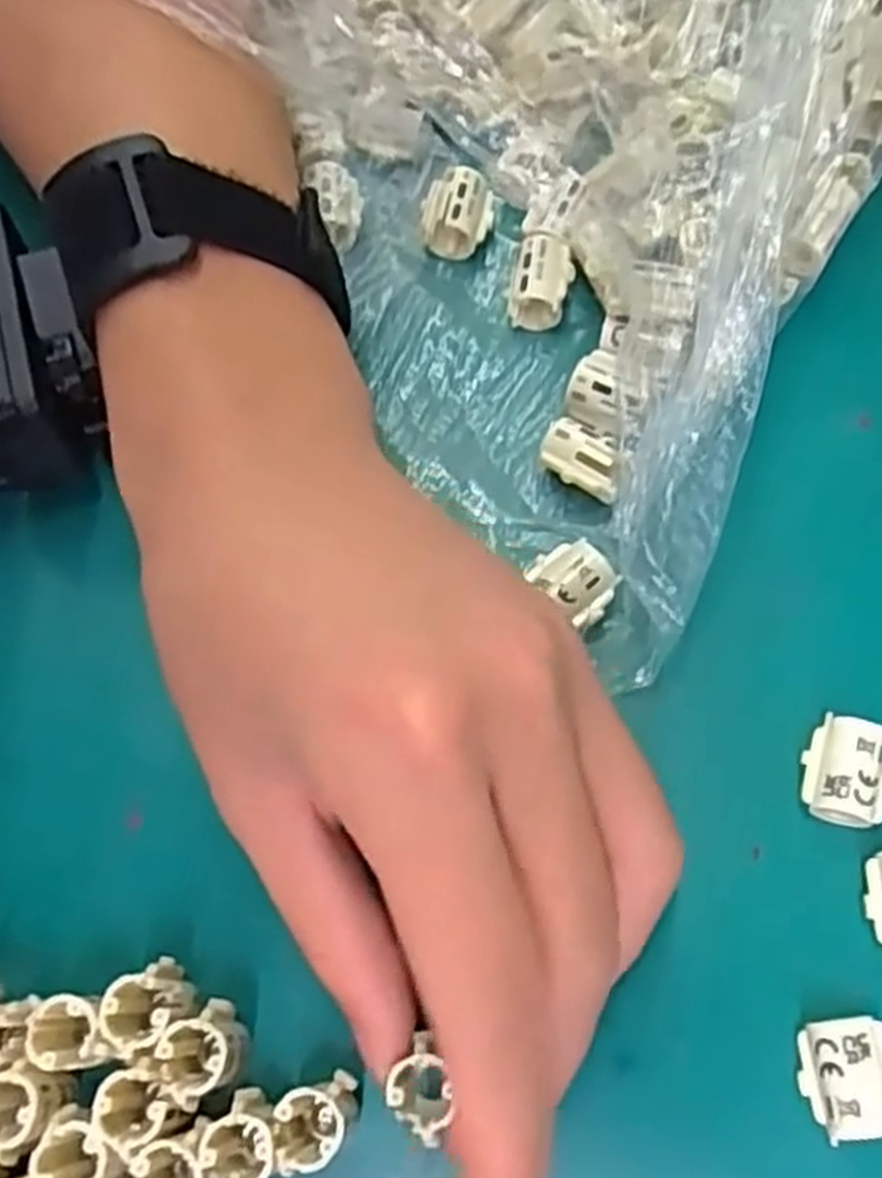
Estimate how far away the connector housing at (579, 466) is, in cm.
25.1
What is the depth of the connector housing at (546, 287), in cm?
27.0
